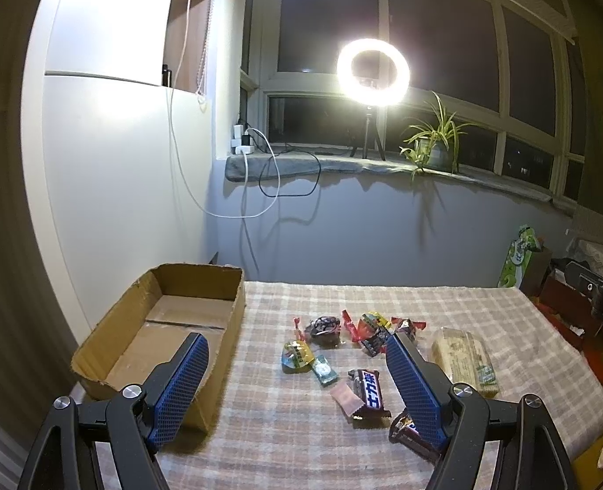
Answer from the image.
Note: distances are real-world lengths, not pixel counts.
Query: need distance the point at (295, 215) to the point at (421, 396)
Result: About 77.9 centimeters.
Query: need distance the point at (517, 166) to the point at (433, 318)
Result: About 168.1 centimeters.
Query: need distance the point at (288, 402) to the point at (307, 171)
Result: About 65.3 centimeters.
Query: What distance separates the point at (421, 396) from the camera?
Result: About 7.3 centimeters.
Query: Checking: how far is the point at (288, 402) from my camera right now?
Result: About 25.4 centimeters.
